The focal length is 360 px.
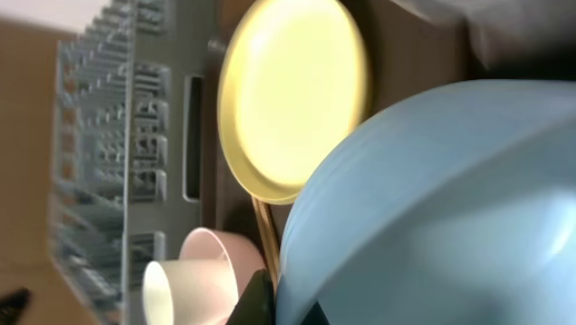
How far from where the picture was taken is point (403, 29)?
24.9 centimetres

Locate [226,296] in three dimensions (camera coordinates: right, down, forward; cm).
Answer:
(-6.0, 13.1, 34.7)

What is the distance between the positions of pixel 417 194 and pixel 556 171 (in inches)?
3.23

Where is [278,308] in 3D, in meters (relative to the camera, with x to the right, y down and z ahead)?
(-0.002, 0.029, 0.072)

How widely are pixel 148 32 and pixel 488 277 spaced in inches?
15.42

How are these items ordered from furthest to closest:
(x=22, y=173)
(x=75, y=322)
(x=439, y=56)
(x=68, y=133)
(x=75, y=322) > (x=22, y=173) > (x=68, y=133) > (x=439, y=56)

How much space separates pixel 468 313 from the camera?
0.137 metres

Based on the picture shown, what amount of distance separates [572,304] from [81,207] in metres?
0.791

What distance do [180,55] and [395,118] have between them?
371 millimetres

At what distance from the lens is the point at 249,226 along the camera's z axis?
0.371 m

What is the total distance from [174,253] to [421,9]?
1.136 feet

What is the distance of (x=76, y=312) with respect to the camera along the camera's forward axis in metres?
0.902

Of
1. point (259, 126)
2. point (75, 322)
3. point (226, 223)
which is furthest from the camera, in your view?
point (75, 322)

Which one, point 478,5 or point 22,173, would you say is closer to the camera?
point 478,5

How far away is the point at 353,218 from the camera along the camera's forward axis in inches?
2.98

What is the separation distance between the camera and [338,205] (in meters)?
0.082

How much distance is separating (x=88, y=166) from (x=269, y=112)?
583mm

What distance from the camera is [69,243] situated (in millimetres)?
704

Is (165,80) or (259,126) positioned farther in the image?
(165,80)

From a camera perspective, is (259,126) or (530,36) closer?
(530,36)

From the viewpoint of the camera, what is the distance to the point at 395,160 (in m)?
0.081

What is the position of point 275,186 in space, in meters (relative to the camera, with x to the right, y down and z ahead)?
(-0.012, 0.022, 0.337)

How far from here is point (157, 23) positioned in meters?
0.399
